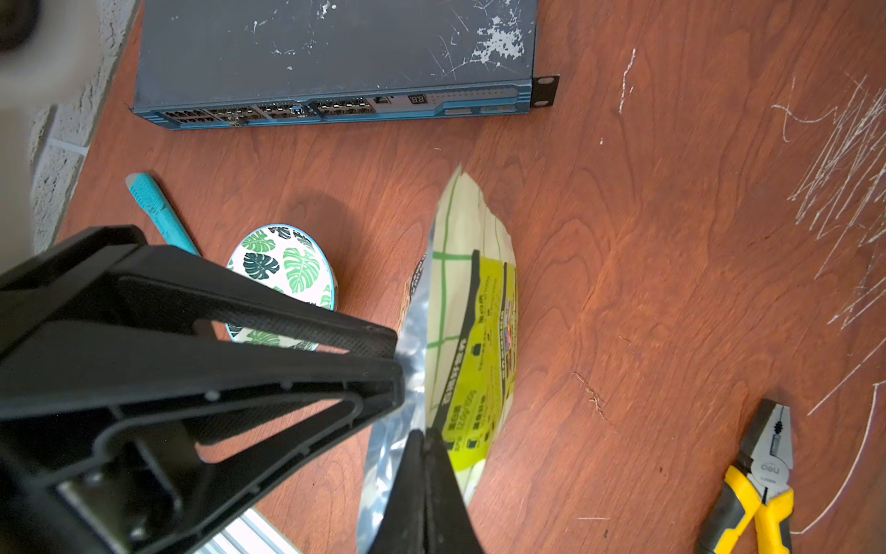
Prompt: Tell me whether the jaws would still fall short of the dark network switch once pushed 0.1 metres along their axis. Yes or no?
Response: yes

Prompt: Work out how far the gripper fingertips are from the breakfast bowl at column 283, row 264. Measure in meters.
Response: 0.283 metres

Prompt: State the up/down offset of the dark network switch from the gripper's pointing line in the gripper frame. Measure in meters.
Response: up: 0.125 metres

Prompt: gripper to the dark network switch: go left or go right?
Response: left

